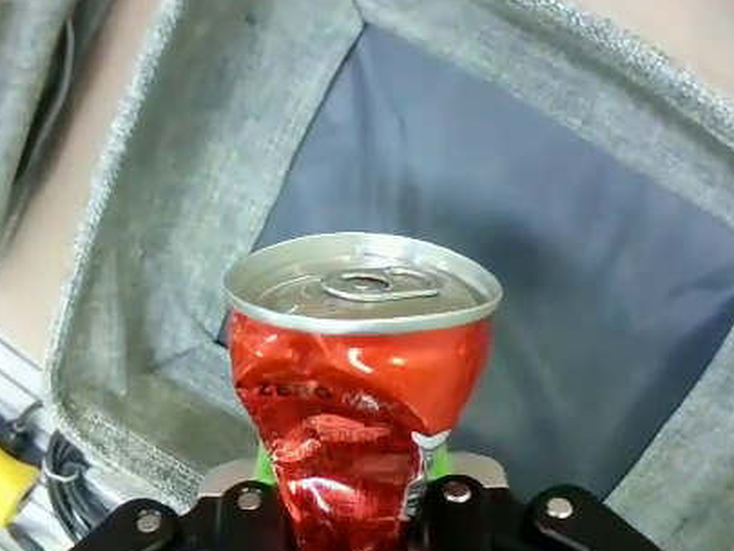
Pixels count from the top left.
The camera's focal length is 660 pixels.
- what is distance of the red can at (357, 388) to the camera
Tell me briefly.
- Maybe 11.8 cm.
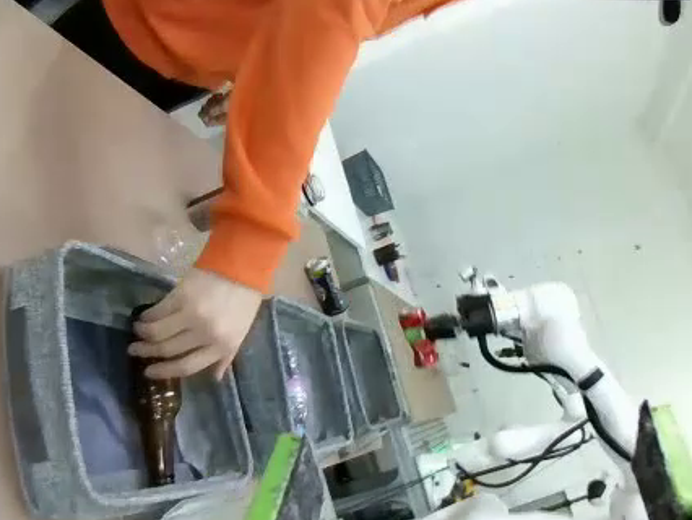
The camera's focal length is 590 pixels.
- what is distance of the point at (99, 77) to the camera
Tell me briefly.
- Maybe 73.3 cm.
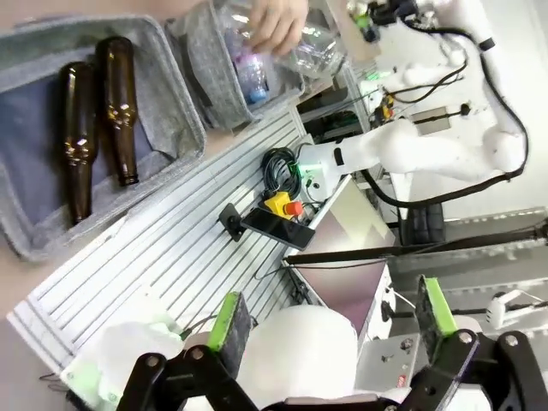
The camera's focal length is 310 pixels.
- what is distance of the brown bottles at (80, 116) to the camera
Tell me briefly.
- Maybe 28.3 cm.
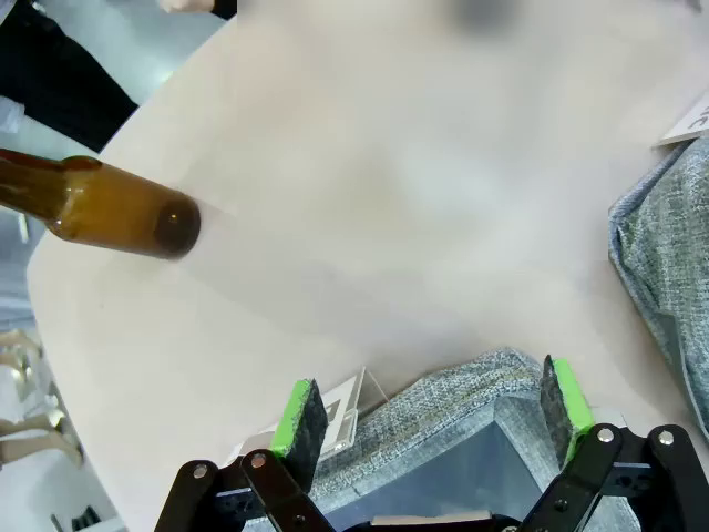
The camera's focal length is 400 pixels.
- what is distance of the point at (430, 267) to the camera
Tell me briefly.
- Maybe 24.3 cm.
